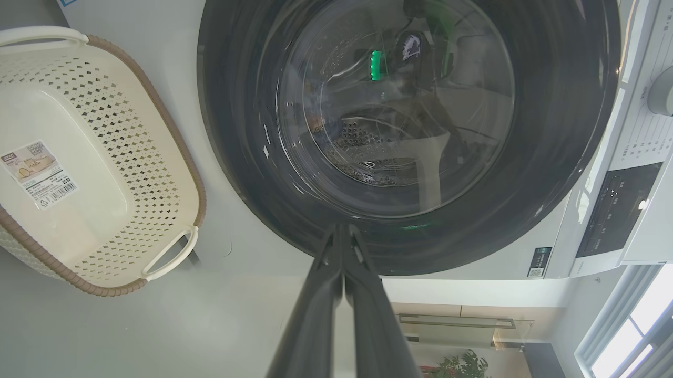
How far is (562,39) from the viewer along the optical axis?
0.250 meters

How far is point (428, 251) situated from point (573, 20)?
0.994 feet

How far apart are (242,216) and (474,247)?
38.0 cm

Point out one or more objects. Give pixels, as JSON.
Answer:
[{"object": "basket", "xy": [105, 132]}]

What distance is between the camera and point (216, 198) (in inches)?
17.61

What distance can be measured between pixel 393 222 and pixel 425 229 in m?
0.047

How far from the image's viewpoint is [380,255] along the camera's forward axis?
15.58 inches

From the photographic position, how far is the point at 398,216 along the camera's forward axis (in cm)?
39.2

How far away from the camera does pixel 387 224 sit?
39.0 centimetres

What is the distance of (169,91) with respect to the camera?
0.358 meters

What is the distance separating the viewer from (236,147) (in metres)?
0.350

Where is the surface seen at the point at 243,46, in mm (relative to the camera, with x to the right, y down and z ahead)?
(-108, -178, 291)

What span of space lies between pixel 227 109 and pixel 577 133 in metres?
0.414

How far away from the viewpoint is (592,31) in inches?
9.22

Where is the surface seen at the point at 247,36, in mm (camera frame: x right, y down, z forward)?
(-102, -187, 286)
